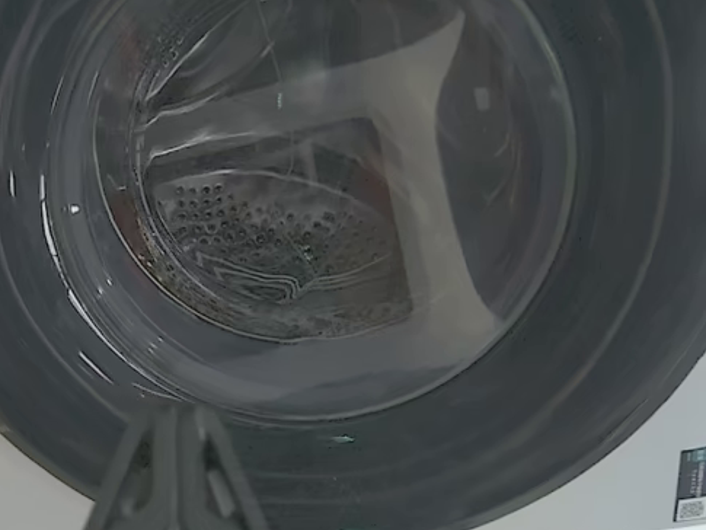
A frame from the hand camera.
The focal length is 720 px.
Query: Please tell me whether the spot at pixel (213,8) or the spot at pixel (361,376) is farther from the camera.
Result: The spot at pixel (361,376).
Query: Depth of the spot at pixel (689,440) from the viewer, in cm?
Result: About 46.0cm.
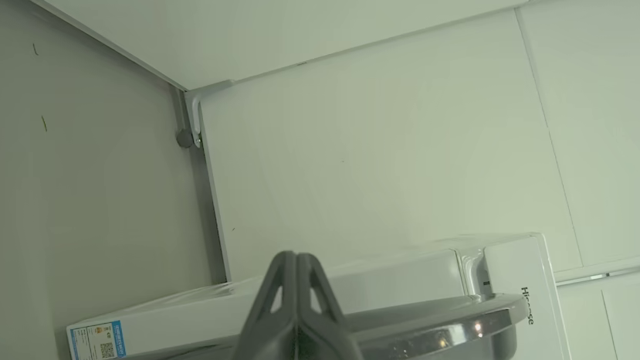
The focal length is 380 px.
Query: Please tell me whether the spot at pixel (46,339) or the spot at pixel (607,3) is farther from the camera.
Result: The spot at pixel (607,3).
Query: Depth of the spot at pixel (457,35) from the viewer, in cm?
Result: About 84.1cm.
